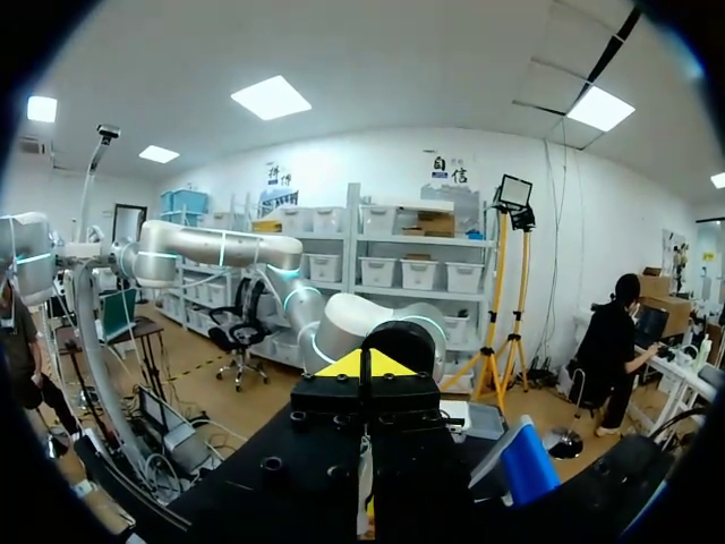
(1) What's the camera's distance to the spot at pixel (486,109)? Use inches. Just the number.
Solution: 66
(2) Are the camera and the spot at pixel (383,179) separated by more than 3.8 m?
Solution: nope
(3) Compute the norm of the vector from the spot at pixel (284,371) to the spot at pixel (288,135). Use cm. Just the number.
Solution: 271
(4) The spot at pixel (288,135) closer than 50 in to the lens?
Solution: nope
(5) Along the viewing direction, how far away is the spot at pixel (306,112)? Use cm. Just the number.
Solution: 206
